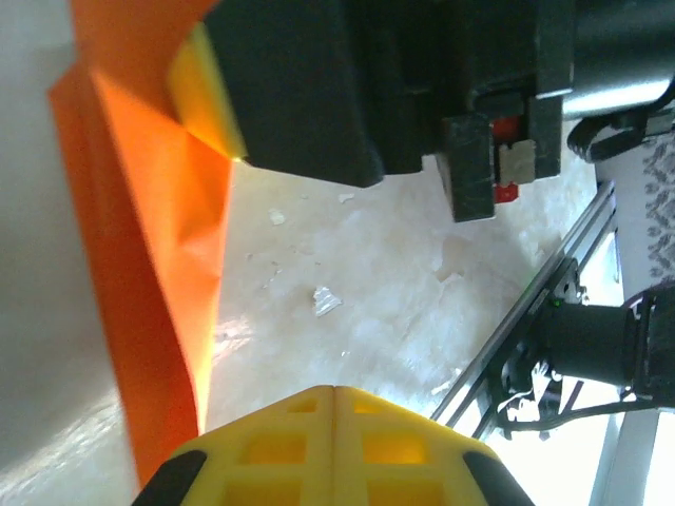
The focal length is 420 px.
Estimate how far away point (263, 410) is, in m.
0.079
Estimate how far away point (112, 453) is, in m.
0.119
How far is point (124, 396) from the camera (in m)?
0.121
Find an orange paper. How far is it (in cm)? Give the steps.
Position in the image: (149, 185)
Opposite edges: (86, 244), (225, 229)
Span in pixels = sqrt((225 - 86)^2 + (244 - 229)^2) = 140 px
Physical span ≈ 4.4 cm
Depth = focal length * physical span / span in pixels = 420 * 4.4 / 140 = 13.2 cm
